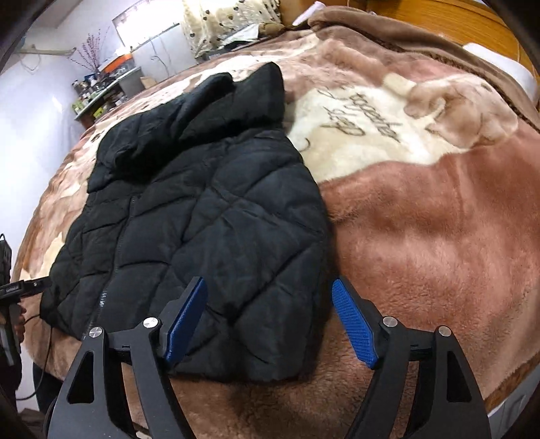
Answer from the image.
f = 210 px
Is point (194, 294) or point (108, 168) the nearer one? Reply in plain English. That's point (194, 294).
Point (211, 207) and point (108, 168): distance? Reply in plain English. Looks like 35.8 cm.
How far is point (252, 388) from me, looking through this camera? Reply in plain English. I'd say 12.0 cm.
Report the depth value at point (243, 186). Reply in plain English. Depth: 20.6 cm.
